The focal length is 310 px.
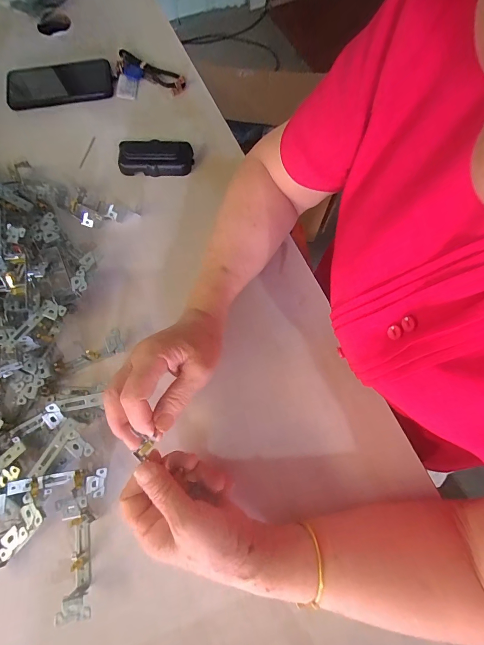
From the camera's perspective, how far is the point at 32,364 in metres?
0.36

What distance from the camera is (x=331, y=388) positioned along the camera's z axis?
1.197ft

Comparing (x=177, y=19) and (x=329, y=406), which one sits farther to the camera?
(x=177, y=19)

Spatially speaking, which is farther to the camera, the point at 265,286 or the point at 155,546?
the point at 265,286

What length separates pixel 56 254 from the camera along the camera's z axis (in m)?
0.41

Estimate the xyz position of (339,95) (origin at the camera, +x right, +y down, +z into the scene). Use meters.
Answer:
(0.084, -0.195, 0.266)

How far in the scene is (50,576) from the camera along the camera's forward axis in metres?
0.32

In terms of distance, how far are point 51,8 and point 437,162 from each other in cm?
76.6

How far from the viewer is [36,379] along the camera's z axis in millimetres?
355

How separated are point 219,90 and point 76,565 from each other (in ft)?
4.21

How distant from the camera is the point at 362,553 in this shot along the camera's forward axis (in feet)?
0.91

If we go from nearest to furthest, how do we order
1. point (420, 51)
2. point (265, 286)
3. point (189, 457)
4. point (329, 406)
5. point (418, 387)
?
point (420, 51) < point (418, 387) < point (189, 457) < point (329, 406) < point (265, 286)

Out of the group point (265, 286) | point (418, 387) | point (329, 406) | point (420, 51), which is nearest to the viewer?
point (420, 51)

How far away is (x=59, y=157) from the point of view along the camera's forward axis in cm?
50.6

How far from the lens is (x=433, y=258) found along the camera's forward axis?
0.747ft

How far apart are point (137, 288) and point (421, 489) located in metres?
0.41

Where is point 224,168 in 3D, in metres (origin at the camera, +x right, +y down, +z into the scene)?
(-0.027, -0.235, 0.475)

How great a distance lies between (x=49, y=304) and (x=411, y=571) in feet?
1.50

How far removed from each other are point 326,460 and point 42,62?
752mm

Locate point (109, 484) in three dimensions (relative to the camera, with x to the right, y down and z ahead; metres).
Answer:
(-0.146, 0.180, 0.343)

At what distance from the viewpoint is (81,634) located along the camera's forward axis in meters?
0.30

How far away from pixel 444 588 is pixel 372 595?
59mm
